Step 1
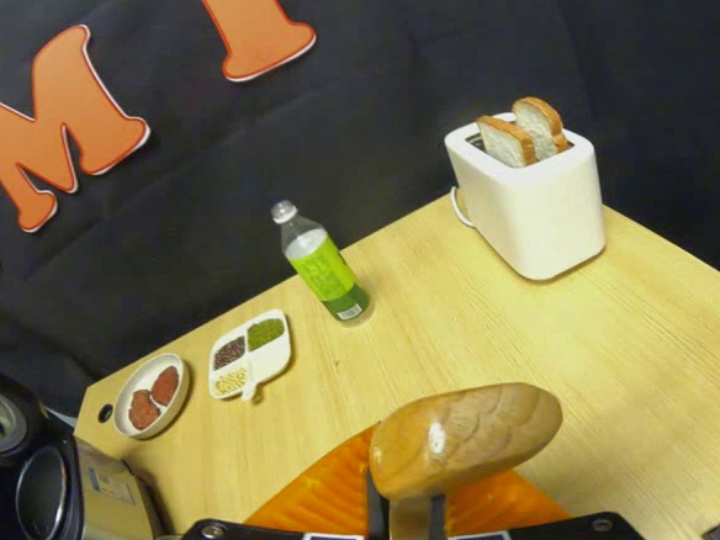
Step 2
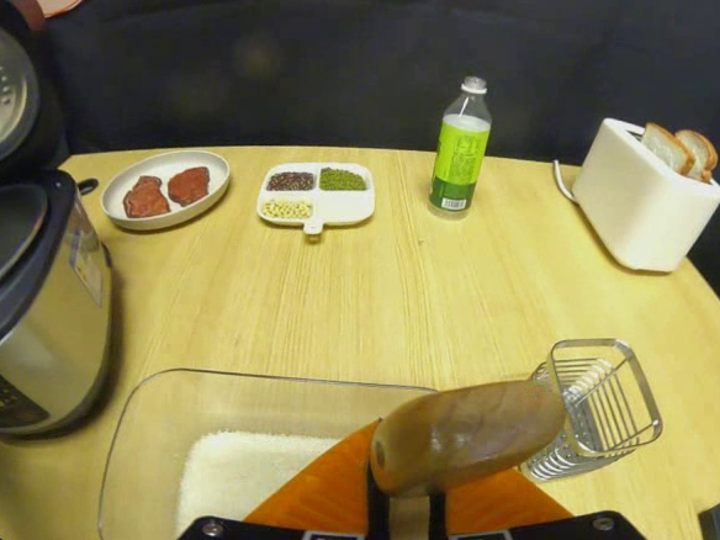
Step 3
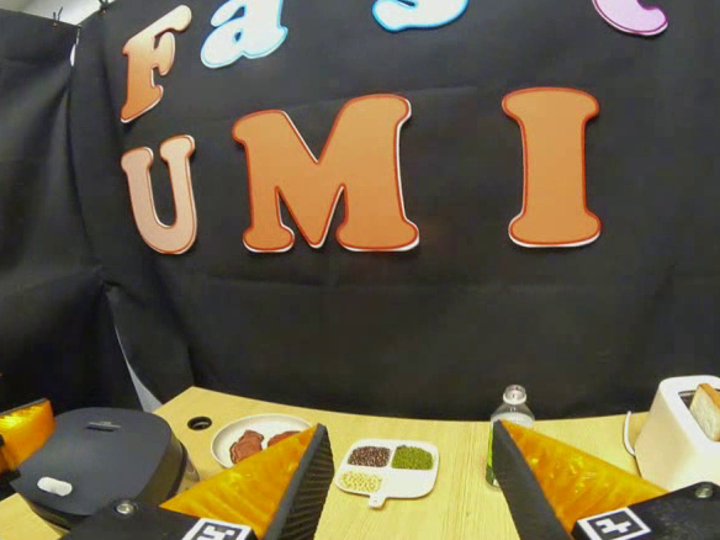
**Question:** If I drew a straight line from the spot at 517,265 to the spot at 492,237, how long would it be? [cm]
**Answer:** 7.3 cm

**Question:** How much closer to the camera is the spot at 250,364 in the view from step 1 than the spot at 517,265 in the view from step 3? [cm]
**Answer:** 9.7 cm

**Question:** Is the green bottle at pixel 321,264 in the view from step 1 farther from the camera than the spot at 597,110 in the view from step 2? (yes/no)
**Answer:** no

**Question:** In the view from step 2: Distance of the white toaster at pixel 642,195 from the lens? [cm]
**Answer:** 39.6 cm

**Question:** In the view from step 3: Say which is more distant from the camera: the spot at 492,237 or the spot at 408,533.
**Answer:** the spot at 492,237

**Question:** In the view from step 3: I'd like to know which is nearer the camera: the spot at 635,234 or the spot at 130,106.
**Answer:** the spot at 635,234

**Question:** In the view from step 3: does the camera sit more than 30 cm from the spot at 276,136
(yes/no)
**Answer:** yes

